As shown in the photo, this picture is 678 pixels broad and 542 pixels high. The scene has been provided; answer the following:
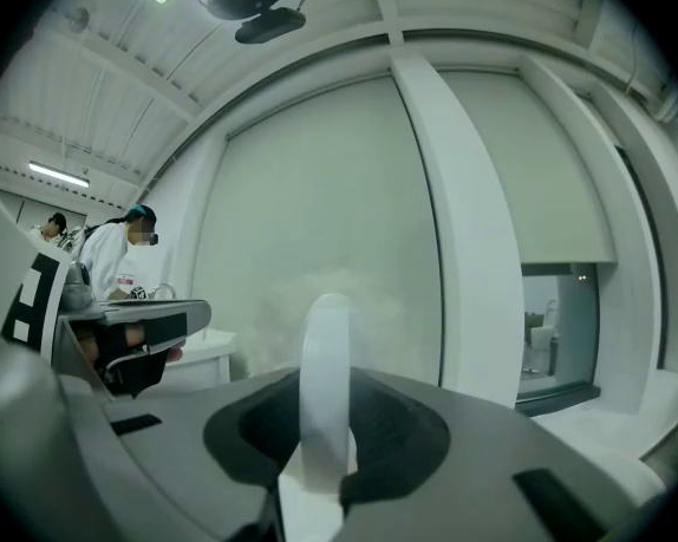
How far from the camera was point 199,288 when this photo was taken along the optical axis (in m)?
1.021

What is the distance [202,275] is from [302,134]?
1138mm

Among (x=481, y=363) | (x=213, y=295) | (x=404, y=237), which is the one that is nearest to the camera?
(x=481, y=363)

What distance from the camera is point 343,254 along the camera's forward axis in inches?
29.47

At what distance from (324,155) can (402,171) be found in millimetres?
433

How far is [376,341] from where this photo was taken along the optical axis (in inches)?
25.29

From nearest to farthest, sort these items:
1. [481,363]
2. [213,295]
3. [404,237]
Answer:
1. [481,363]
2. [404,237]
3. [213,295]

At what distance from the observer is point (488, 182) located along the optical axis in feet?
1.584

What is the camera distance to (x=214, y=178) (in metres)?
1.236

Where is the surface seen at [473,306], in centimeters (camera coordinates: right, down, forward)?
(39.1, 9.9, 44.5)

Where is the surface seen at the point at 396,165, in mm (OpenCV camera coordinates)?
(265, -489, 749)

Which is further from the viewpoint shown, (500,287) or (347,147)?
(347,147)

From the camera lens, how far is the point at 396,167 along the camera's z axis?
0.749 meters

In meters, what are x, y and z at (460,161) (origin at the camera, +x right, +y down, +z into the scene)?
(0.437, -0.402, 0.525)

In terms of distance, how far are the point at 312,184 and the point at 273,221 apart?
0.914 feet

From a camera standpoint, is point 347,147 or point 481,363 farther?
point 347,147

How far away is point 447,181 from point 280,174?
34.24 inches

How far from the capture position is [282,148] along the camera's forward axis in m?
1.008

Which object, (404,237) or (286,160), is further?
(286,160)

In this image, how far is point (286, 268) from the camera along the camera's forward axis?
81.3 cm

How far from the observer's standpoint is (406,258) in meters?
0.674

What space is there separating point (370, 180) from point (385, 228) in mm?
256

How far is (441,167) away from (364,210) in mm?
349
